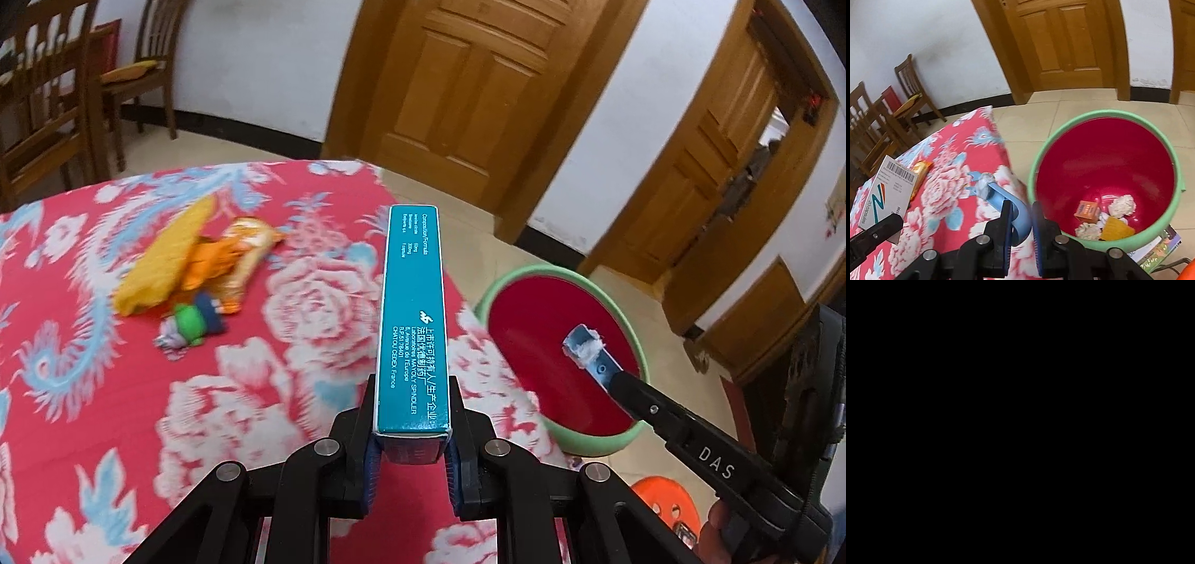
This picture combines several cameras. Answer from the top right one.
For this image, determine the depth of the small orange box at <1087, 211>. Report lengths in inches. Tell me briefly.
The distance between the lens and the small orange box at <1087, 211> is 14.8 in.
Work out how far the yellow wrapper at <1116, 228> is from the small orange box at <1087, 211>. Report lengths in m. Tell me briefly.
From the yellow wrapper at <1116, 228> to the small orange box at <1087, 211> it is 0.087 m.
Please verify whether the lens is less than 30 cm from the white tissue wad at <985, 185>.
yes
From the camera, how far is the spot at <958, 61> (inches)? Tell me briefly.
Seen from the camera, the spot at <958, 61> lies at a depth of 56.3 in.
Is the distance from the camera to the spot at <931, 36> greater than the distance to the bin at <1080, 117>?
yes
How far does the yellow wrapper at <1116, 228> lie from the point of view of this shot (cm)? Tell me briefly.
The distance from the camera to the yellow wrapper at <1116, 228> is 31.3 cm.
